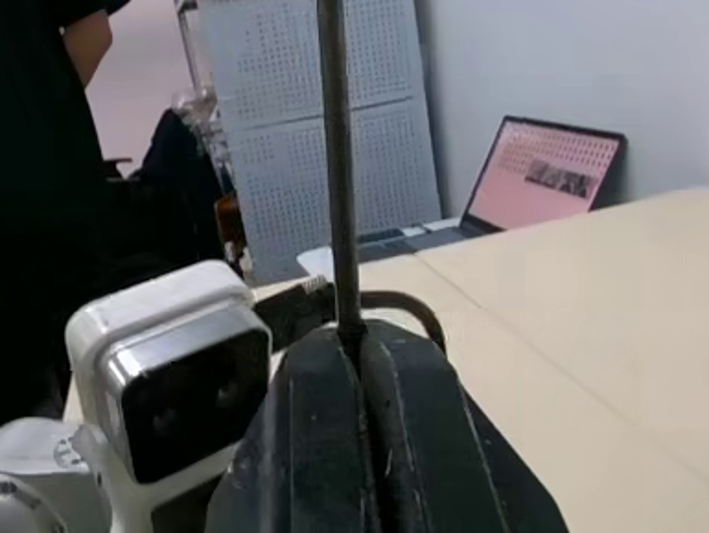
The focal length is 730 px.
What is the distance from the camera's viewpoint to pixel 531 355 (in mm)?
567

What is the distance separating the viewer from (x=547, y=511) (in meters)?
0.07

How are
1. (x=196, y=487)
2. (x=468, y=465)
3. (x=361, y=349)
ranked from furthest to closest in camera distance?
(x=196, y=487) > (x=361, y=349) > (x=468, y=465)

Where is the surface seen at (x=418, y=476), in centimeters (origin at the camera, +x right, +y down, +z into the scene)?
(0.6, 1.9, 6.5)

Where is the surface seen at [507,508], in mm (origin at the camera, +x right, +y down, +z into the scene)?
(13, 21, 65)

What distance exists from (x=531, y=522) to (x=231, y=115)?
1278 millimetres

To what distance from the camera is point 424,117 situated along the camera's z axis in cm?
135.8

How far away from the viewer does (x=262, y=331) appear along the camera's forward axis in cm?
18.0

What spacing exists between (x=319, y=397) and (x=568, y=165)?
0.96 metres

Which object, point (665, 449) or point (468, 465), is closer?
point (468, 465)

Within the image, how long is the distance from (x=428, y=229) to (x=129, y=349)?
3.415 feet

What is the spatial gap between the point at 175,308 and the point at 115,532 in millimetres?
59

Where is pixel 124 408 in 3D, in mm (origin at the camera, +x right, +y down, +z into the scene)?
(-53, 33, 162)

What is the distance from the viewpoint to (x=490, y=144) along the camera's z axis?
3.959 feet

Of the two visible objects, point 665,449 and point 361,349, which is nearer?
point 361,349

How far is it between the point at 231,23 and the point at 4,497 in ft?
3.68

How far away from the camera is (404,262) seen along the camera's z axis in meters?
0.80

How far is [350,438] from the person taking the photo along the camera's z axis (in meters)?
0.07

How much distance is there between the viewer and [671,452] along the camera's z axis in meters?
0.44

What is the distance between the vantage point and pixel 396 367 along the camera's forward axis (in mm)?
79

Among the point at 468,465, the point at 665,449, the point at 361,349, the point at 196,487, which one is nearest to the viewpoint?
the point at 468,465
